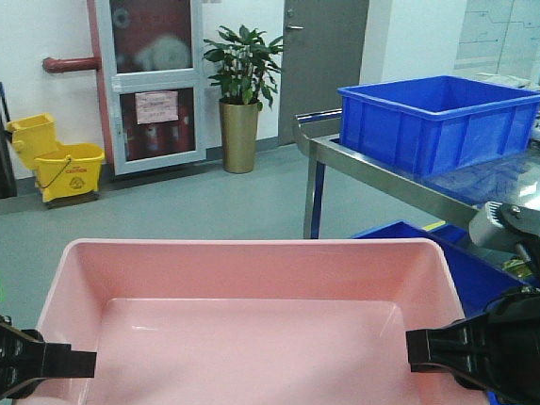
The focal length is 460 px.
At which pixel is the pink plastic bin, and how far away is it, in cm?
(198, 345), 44.8 cm
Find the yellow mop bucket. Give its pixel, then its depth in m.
(65, 173), 3.054 m
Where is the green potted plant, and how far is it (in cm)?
(245, 78), 328.3 cm
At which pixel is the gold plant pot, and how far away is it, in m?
(238, 121), 3.319 m
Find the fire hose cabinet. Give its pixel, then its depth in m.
(155, 71), 3.117 m
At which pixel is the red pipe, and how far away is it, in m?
(52, 65), 3.018 m
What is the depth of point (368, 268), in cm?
42.5
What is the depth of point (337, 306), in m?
0.469
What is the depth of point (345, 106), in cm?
135.5
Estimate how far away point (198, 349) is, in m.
0.445
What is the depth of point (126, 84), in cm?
305.6
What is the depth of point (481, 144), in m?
1.261
